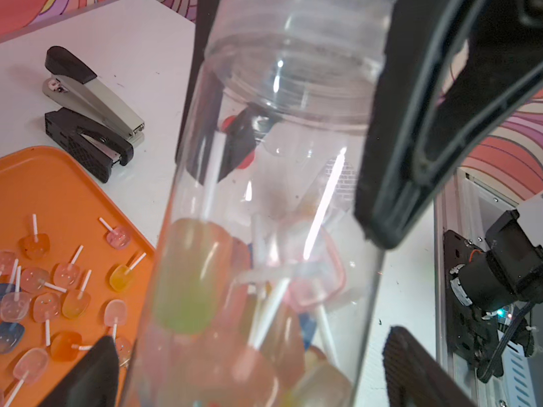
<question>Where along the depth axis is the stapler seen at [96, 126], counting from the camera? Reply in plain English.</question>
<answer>The camera sees the stapler seen at [96, 126] at a depth of 16.3 in.</answer>
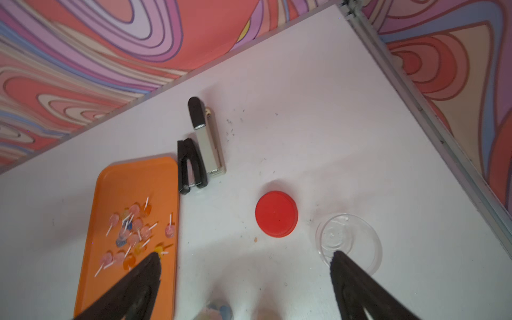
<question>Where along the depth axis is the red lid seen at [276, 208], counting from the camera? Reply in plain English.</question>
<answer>The camera sees the red lid seen at [276, 208] at a depth of 11.7 in.</answer>
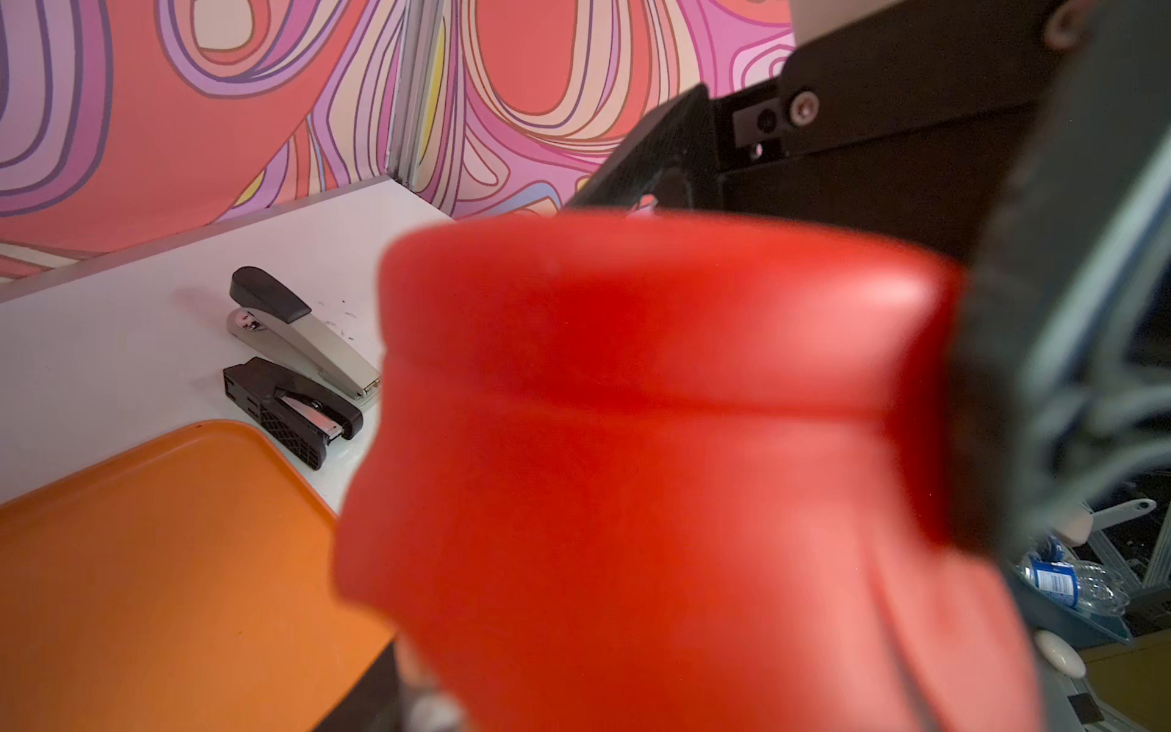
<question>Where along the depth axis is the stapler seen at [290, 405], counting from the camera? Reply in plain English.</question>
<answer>The camera sees the stapler seen at [290, 405] at a depth of 13.5 in.</answer>
